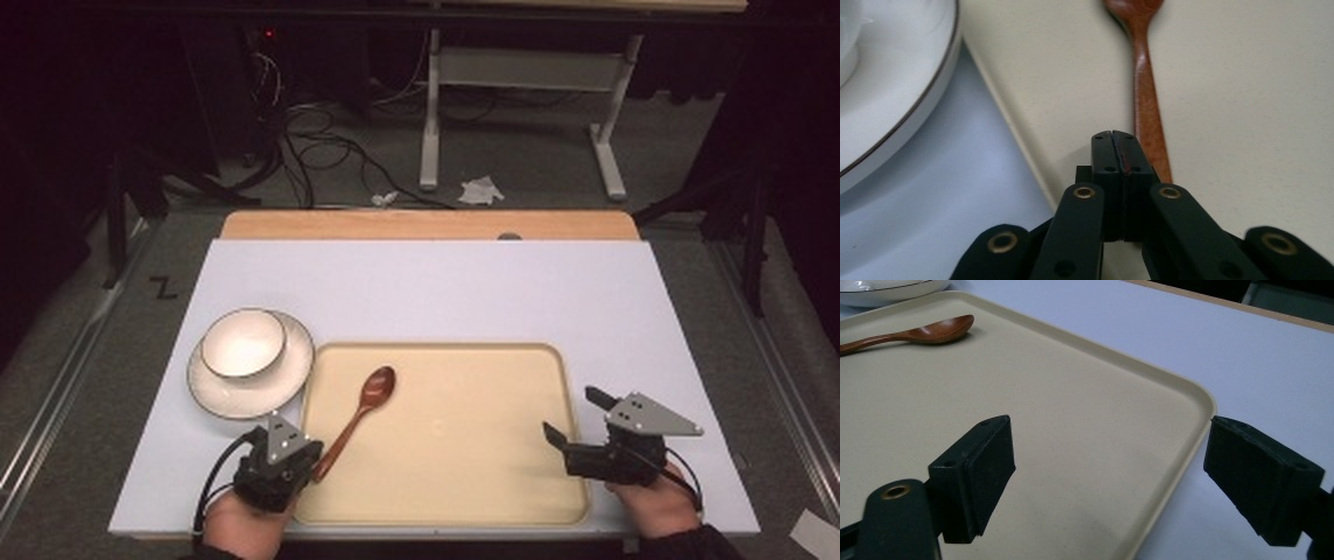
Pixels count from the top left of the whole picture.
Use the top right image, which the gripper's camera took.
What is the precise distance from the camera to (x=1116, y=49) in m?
0.210

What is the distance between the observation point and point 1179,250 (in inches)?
2.20

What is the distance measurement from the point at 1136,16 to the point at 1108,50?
0.116 feet

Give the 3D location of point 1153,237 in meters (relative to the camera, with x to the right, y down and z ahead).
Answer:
(0.019, 0.029, 0.075)

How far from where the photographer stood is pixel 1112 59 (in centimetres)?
20.5

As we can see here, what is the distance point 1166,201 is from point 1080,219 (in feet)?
0.082

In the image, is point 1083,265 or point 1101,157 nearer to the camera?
point 1083,265

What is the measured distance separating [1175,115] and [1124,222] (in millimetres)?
123

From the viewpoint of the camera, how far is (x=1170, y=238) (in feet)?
0.198

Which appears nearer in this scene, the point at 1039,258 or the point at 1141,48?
the point at 1039,258

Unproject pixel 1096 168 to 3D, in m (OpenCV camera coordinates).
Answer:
(0.003, 0.009, 0.084)

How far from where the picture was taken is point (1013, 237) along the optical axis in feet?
0.195

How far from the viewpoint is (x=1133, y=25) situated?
0.671 feet

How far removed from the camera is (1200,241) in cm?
5.6

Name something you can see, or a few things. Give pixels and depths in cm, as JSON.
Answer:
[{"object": "spoon", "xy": [1146, 100], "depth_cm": 17.8}]

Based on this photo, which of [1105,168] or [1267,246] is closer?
[1267,246]

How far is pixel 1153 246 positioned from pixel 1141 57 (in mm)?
154

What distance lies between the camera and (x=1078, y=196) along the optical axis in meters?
0.071
